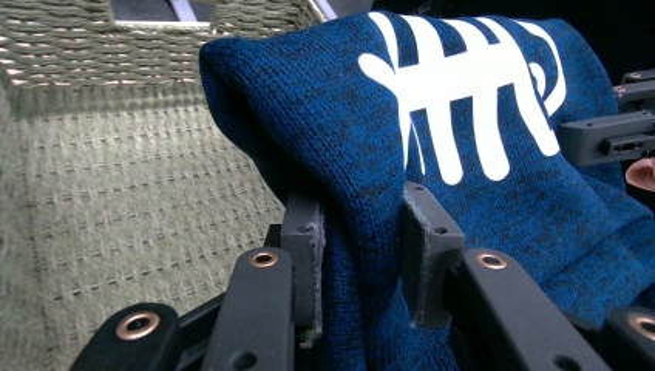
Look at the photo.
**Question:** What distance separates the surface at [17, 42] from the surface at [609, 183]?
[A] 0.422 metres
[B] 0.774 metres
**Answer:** A

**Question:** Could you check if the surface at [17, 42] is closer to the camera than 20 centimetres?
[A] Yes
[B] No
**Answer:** B

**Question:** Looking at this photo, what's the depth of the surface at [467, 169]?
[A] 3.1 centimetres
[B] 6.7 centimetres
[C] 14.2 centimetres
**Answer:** C

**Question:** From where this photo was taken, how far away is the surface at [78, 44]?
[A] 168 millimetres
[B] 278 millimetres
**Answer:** B

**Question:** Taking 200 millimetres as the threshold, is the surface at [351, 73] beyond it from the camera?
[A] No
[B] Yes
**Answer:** A

